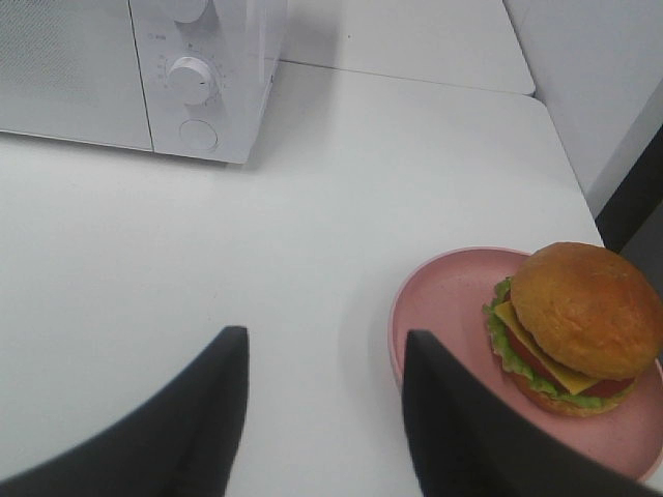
1. To aim straight at the white microwave @ x=156, y=62, how far up or down in the gripper frame should the gripper travel (millimetres)? Roughly is fine.
up 47 millimeters
2. Checking: how far is the pink plate @ x=445, y=312 from my camera right now (millimetres)? Roughly is fine.
420 millimeters
3. how far forward along the gripper's axis is the burger @ x=575, y=326 relative to the finger tips
[millimetres] Roughly is fine.
183 millimeters
4. State the lateral offset of the white microwave @ x=156, y=62 with respect to the gripper tips. [millimetres] Roughly is fine.
left 140 millimeters
5. Where does the burger @ x=575, y=326 sit laterally compared with the fingertips (millimetres)? Roughly is fine.
right 158 millimeters
6. Let me know the depth of the white microwave @ x=156, y=62. [millimetres] Roughly is fine.
441 millimeters
